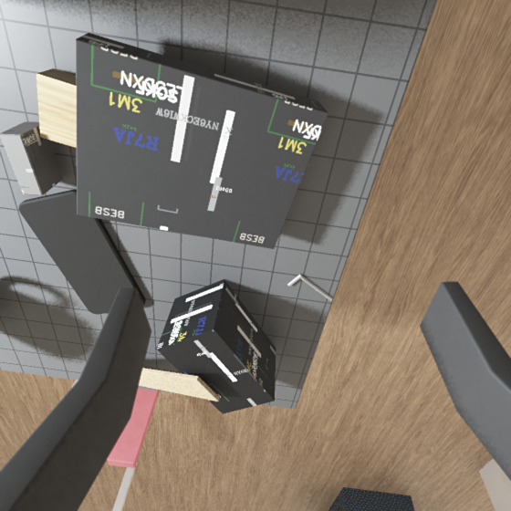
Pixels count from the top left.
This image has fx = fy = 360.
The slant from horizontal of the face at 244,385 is 0°.
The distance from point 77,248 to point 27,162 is 104 mm.
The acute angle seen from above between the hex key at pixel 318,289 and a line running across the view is 40°.
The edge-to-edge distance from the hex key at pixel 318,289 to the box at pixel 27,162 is 240 mm.
